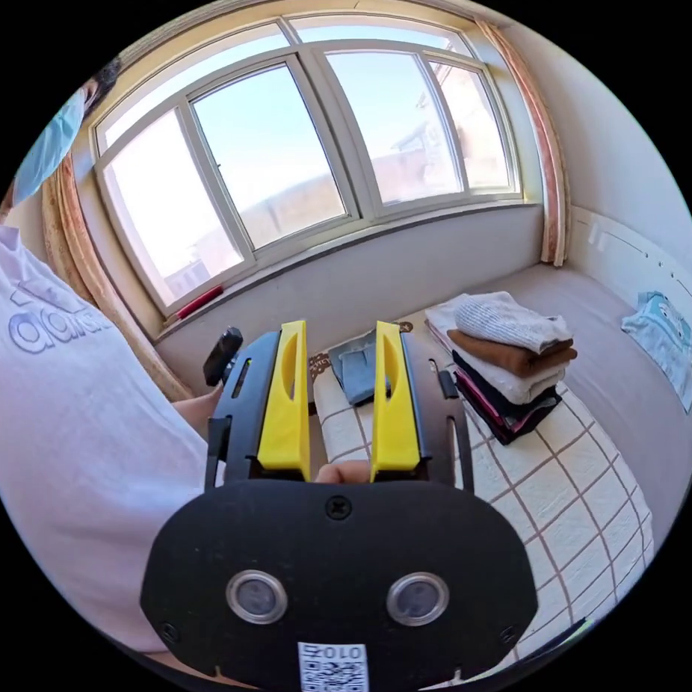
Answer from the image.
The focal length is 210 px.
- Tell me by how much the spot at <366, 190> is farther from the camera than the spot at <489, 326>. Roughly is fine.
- 0.6m.
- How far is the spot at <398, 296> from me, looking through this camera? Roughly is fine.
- 1.5m.
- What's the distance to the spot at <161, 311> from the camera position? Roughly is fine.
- 1.3m.
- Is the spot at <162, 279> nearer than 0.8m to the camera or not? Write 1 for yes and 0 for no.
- 0
